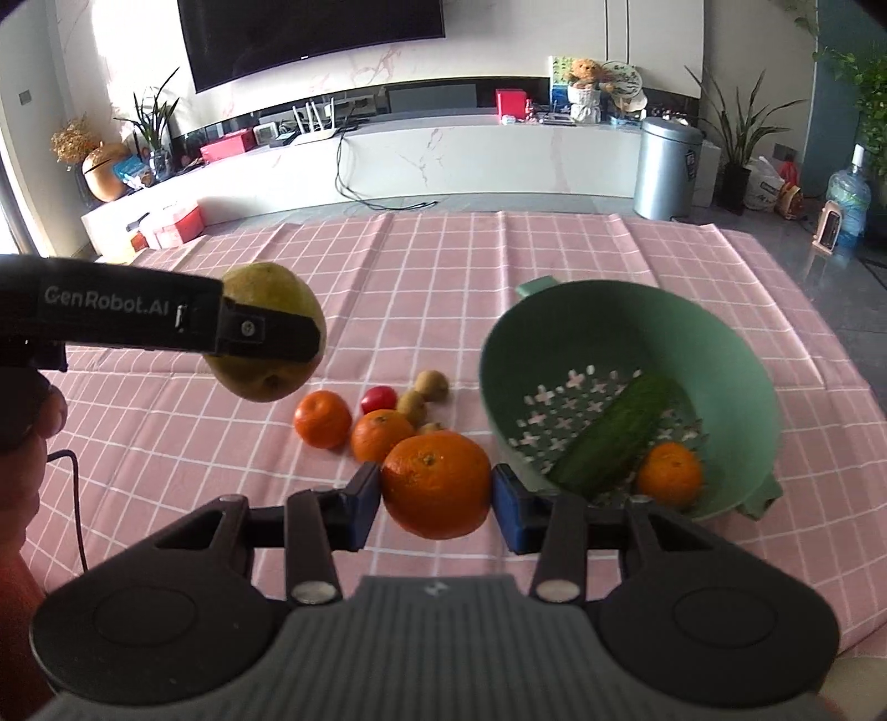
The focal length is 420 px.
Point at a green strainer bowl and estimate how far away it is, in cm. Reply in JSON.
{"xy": [565, 351], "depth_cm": 31.4}
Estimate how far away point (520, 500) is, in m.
0.104
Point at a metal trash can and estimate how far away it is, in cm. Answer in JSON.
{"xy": [669, 146], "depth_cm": 114.5}
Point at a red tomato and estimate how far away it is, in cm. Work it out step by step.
Location: (383, 396)
Opposite edges: (360, 402), (397, 395)
Size in pixels = √((397 − 360)² + (402 − 395)²) = 38 px
Physical size ≈ 2.8 cm
Depth = focal length × physical size ÷ size in pixels = 420 × 2.8 ÷ 38 = 30.9 cm
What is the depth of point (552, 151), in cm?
145.3
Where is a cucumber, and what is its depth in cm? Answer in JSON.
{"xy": [608, 449], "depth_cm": 23.2}
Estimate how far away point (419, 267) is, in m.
0.473
